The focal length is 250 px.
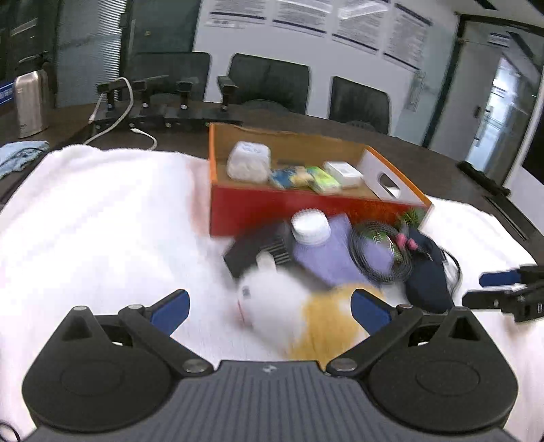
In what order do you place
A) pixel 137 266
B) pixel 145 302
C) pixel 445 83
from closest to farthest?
pixel 145 302, pixel 137 266, pixel 445 83

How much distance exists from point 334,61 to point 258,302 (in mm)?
3000

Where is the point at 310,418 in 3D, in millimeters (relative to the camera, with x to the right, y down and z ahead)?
(8, 39, 41)

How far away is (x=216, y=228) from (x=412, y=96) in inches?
134.84

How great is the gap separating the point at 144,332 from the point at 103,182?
1.130 feet

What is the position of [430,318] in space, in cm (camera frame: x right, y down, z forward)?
(6.3, 3.6, 8.2)

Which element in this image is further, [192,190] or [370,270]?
[192,190]

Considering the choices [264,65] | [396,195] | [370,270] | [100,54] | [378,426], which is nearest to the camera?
[378,426]

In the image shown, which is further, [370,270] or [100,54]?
[100,54]

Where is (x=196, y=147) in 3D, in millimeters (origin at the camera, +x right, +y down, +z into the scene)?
(-156, -169, 492)

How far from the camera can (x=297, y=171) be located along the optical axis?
0.405m

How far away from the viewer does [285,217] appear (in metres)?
0.277

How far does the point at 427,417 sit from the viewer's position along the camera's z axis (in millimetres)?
34

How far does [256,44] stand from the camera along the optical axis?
218.6 centimetres

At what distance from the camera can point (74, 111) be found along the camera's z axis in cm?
64.3

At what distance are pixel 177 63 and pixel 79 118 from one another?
2.607ft

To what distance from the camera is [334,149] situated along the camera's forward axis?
1.566ft

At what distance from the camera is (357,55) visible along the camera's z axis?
2.307m

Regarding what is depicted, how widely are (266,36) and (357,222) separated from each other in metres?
2.745

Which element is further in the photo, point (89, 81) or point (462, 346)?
point (89, 81)

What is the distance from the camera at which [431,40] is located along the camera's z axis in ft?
6.847

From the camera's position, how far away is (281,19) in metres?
2.016

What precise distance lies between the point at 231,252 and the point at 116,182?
9.42 inches
